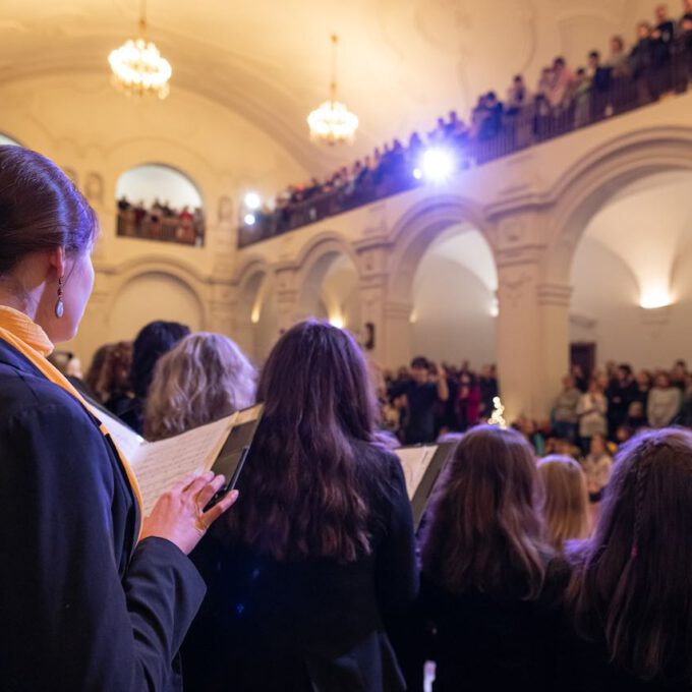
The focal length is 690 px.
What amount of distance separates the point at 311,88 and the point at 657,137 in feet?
34.4

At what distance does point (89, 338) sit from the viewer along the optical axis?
58.4 feet

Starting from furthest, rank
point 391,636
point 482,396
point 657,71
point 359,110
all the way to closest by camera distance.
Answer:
point 359,110
point 482,396
point 657,71
point 391,636

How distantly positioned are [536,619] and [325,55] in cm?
1574

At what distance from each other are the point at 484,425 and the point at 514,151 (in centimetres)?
949

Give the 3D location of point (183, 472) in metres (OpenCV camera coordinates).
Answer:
(-0.34, 0.27, 1.46)

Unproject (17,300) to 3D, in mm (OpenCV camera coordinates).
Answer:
(-492, -68, 1029)

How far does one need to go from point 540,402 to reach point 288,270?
8.09m

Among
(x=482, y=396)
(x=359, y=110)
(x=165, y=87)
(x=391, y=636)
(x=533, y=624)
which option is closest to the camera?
(x=533, y=624)

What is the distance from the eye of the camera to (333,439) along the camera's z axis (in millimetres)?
1750

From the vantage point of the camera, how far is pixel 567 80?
10969mm

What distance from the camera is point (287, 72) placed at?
17172 millimetres

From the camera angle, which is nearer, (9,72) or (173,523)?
(173,523)

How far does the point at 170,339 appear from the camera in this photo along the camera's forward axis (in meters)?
3.16

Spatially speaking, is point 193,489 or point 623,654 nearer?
point 193,489

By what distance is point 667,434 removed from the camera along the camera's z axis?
1.75 meters

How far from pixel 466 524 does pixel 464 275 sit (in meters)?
16.8

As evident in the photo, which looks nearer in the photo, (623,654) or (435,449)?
(623,654)

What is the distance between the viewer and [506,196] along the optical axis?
35.7 ft

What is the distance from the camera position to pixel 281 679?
1708 millimetres

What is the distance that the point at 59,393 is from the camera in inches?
36.1

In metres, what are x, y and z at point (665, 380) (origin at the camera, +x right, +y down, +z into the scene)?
(4.21, 0.45, 9.06)

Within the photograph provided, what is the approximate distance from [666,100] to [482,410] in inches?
203
